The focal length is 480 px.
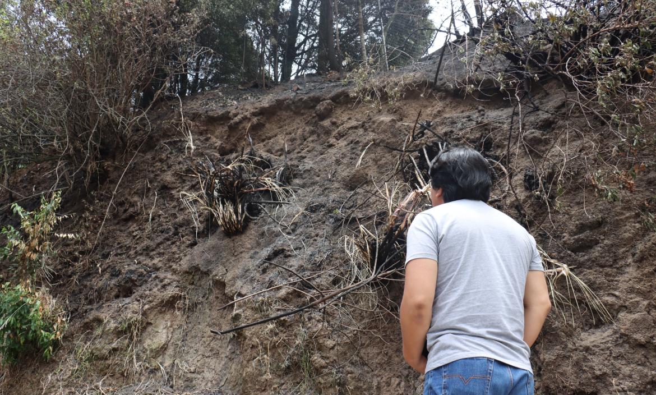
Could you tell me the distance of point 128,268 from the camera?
5191 mm

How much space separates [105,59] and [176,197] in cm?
192

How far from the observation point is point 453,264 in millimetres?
2008

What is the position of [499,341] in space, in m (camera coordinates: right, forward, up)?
(0.67, 1.90, -0.57)

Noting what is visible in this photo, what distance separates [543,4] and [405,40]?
3.16m

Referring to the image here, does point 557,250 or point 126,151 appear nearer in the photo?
point 557,250

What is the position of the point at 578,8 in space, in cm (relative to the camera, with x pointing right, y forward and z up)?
(204, 392, 154)

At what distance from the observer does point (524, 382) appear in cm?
192

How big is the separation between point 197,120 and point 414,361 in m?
5.38

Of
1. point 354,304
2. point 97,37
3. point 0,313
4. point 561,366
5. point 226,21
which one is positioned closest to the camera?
point 561,366

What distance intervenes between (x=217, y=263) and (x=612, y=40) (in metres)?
4.10

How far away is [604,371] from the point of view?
9.84 feet

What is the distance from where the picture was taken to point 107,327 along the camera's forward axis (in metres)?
4.70

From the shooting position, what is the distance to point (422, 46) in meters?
6.98

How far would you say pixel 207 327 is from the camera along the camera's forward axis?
4.48 m

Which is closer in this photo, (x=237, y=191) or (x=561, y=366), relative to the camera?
(x=561, y=366)

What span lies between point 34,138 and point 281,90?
128 inches

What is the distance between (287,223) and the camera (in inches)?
191

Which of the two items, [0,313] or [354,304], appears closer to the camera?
[354,304]

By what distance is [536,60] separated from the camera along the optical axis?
465cm

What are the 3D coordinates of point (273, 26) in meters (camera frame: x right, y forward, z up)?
(-0.85, 7.54, 2.67)

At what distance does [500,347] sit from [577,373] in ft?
5.19

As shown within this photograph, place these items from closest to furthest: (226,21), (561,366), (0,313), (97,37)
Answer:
(561,366)
(0,313)
(97,37)
(226,21)
